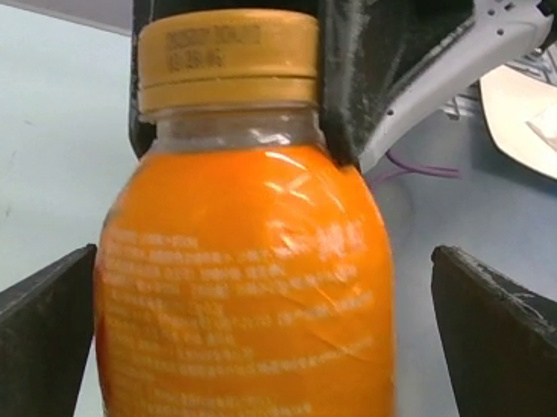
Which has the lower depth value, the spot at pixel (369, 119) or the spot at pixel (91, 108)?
the spot at pixel (369, 119)
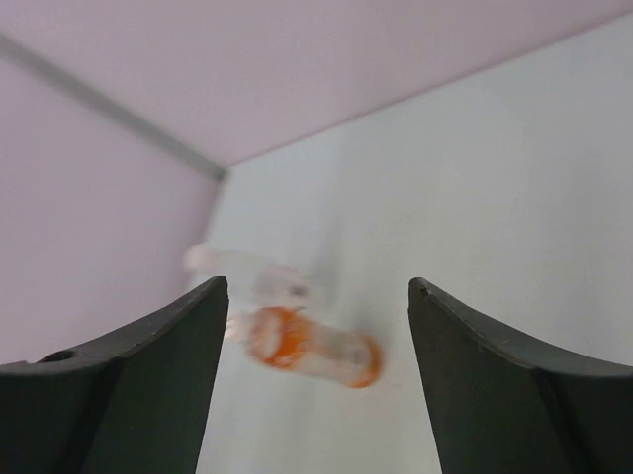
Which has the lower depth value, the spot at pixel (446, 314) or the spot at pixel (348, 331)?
the spot at pixel (446, 314)
